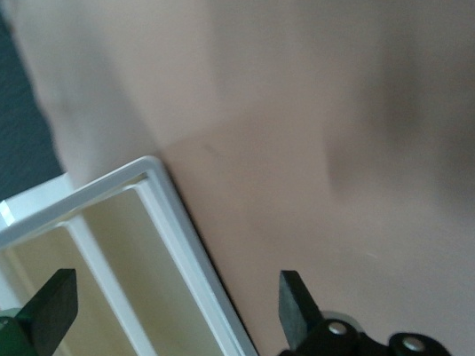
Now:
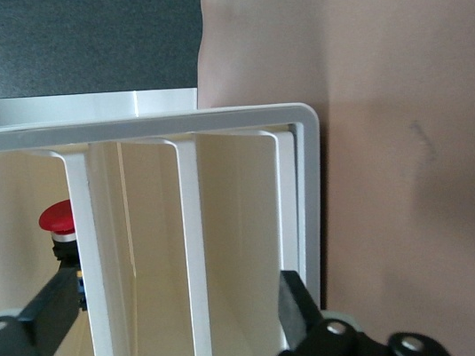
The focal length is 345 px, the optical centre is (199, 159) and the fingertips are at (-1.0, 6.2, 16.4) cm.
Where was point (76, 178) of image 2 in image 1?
out of view
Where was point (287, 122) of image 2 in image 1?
[140, 172]
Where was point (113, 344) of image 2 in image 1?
out of view
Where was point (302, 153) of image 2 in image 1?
[160, 188]
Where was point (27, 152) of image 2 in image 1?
out of view
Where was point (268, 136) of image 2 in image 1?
[132, 188]
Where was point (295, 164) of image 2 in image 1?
[159, 199]
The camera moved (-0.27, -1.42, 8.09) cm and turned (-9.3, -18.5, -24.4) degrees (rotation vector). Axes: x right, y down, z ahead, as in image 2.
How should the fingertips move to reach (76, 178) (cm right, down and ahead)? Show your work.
Same point in image 1: out of view, so can't triangulate
Depth by eye: about 20.3 cm
Right of the camera = (x - centre x) * depth / focal length = (76 - 199) * 20.3 / 345 = -7.2 cm
Down from the camera = (y - centre y) * depth / focal length = (178 - 159) * 20.3 / 345 = 1.1 cm
From the fingertips = (right, down, depth) - fingertips = (-7.2, 1.1, 20.3) - (-1.0, 6.2, 16.4) = (-6.2, -5.1, 3.9) cm
Between the fingers? no
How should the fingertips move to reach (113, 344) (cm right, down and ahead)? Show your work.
Same point in image 1: out of view, so can't triangulate
Depth by eye: about 22.7 cm
Right of the camera: about -5.8 cm
Down from the camera: about 12.3 cm
From the fingertips = (right, down, depth) - fingertips = (-5.8, 12.3, 22.7) - (-1.0, 6.2, 16.4) = (-4.8, 6.1, 6.3) cm
Between the fingers? no
